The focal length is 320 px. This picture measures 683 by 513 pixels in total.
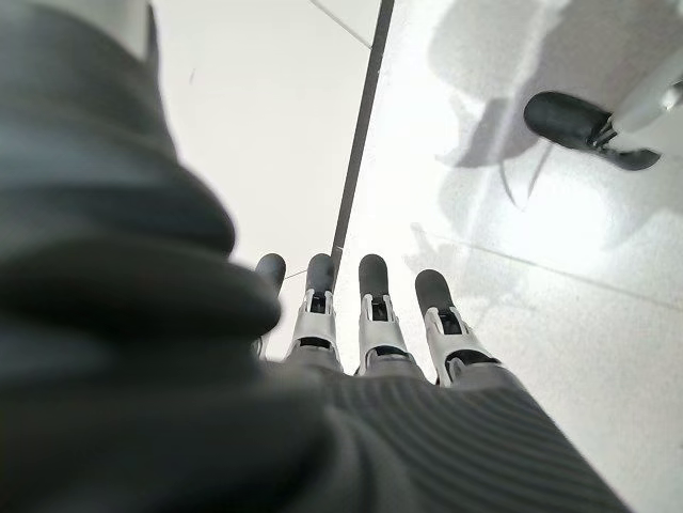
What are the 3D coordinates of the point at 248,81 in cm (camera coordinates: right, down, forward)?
(-7.2, -19.2, 33.9)

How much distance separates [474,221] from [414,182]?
0.452ft

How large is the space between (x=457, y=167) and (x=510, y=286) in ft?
0.803

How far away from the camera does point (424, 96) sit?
1.981ft

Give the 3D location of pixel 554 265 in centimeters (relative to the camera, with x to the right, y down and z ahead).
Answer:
(41.6, 0.8, 54.8)

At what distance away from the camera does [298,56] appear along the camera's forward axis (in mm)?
389

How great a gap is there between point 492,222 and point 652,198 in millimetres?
218

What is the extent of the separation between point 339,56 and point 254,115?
0.192m

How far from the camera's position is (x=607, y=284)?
51.5 centimetres

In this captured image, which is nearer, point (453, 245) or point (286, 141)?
point (286, 141)

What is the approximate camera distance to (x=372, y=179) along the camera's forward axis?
0.679m

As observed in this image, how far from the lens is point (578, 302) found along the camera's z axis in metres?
0.539

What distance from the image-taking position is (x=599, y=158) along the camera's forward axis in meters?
0.492

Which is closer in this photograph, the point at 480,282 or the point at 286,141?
the point at 286,141

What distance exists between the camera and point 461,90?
22.49 inches

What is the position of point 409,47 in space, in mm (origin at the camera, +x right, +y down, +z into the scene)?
(180, -406, 600)

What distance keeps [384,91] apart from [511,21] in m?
0.227

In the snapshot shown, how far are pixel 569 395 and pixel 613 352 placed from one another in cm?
10.9

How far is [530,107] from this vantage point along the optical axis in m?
0.505

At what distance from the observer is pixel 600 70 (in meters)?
0.471
